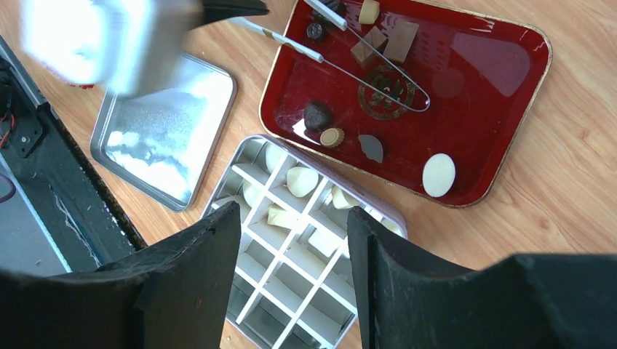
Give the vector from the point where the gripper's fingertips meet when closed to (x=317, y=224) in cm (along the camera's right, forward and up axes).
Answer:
(1.7, 14.1, -3.0)

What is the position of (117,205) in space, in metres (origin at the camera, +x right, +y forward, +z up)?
(-0.275, 0.454, -0.048)

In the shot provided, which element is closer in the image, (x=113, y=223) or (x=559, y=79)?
(x=559, y=79)

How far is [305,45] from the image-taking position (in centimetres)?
33.9

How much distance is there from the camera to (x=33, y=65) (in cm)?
48.4

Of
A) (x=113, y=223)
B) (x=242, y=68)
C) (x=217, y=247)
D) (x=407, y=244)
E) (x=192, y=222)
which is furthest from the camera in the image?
(x=113, y=223)

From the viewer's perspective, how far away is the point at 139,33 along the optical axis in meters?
0.097

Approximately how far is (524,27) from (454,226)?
185mm

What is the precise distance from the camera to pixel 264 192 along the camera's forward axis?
0.304 metres

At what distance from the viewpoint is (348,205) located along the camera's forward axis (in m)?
0.297

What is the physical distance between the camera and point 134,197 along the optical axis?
42.7 centimetres

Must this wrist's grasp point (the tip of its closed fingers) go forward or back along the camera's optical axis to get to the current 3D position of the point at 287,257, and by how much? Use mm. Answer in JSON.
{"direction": "forward", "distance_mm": 151}

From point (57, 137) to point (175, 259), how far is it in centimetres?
52.1

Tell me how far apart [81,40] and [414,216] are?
0.957ft

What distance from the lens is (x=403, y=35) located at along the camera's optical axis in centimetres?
29.3

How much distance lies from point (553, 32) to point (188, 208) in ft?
1.384

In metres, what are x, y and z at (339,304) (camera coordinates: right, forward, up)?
(0.036, 0.331, -0.140)

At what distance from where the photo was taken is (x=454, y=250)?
301 mm

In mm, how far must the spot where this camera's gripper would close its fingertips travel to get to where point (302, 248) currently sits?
181

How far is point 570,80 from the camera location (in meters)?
0.268

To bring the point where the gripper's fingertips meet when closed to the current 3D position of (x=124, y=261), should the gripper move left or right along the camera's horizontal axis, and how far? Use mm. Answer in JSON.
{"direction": "left", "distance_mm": 42}

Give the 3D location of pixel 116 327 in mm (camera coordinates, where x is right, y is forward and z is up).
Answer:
(-35, 57, -28)

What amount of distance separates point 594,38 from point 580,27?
0.56 inches

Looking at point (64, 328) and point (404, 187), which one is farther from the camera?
point (404, 187)

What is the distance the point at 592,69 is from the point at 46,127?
2.212 feet

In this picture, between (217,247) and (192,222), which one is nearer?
(217,247)

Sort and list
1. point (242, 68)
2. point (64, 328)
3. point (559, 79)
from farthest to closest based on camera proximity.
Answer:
1. point (242, 68)
2. point (559, 79)
3. point (64, 328)
